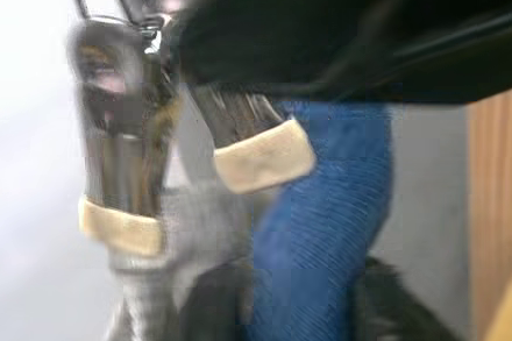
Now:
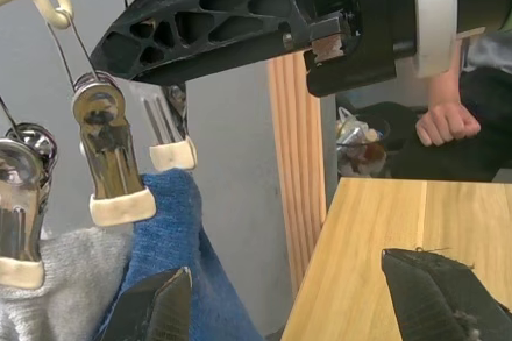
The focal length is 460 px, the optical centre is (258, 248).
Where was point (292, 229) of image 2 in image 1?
[481, 254]
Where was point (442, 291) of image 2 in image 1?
on the gripper
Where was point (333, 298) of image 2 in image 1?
out of view
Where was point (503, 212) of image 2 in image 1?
out of view
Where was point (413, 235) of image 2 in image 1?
out of view
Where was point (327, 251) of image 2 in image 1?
out of view
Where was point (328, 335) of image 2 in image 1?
out of view
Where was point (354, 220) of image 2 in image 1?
out of view
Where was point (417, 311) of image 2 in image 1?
on the gripper
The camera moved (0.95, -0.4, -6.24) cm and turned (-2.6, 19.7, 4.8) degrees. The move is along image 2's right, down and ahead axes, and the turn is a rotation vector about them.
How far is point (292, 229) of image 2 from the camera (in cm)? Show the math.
In image 1: (481, 254)
Lens distortion: small
Without the rotation = (481, 254) rotated by (2.6, -19.7, -4.8) degrees = (307, 223)
Shift in x = 307 - 292 = 15 px
Pixels from centre = 307 - 258 = 49 px
Depth = (focal length * move right - pixels from centre * move ahead) / shift = (460 * 0.95 - 49 * (-6.24)) / 15 = (437 - (-305.76)) / 15 = 742.76 / 15 = 49.5 cm
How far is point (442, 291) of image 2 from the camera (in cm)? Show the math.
In image 1: it moves with the camera, so can't triangulate
Depth by eye ≈ 7.8 cm
